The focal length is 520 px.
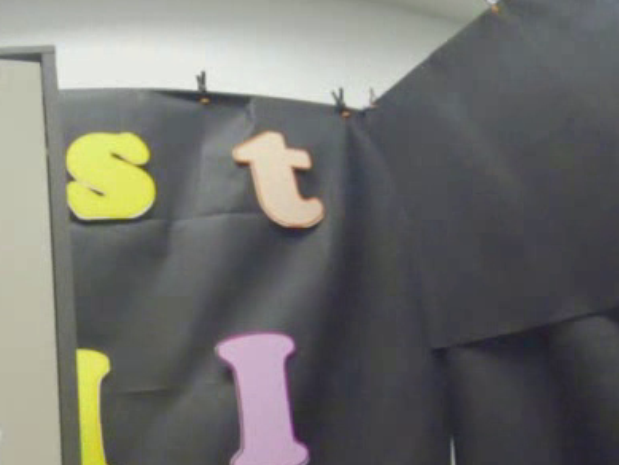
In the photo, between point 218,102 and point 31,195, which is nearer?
point 31,195

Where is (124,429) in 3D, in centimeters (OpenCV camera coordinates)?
(-27.8, 34.9, 70.5)

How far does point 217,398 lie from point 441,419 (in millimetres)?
426

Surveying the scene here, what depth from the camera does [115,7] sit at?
1.337 metres

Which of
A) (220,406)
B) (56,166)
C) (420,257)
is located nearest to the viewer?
(56,166)

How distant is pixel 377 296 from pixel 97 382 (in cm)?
54.3

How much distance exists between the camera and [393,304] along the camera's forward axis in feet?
3.175

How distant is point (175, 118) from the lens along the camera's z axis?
1.118 meters

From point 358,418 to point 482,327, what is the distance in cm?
28.5

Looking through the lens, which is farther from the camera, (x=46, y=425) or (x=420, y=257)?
(x=420, y=257)

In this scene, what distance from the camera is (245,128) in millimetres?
1140

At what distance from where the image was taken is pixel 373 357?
90.3cm

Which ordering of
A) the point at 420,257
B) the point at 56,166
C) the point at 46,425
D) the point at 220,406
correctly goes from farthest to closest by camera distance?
the point at 420,257, the point at 220,406, the point at 56,166, the point at 46,425

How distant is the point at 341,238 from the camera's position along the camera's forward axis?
101.4 centimetres

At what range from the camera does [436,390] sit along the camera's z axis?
90.3cm

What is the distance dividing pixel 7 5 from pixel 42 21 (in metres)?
0.213

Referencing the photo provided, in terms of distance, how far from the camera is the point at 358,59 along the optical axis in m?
1.381

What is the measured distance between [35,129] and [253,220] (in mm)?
573

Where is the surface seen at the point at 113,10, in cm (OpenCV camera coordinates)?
(-45.4, -76.5, 132.6)

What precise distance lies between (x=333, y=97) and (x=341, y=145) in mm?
196

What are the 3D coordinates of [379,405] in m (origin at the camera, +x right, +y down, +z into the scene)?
(0.140, 0.320, 0.862)

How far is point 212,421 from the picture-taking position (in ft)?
2.499

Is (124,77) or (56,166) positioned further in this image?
(124,77)
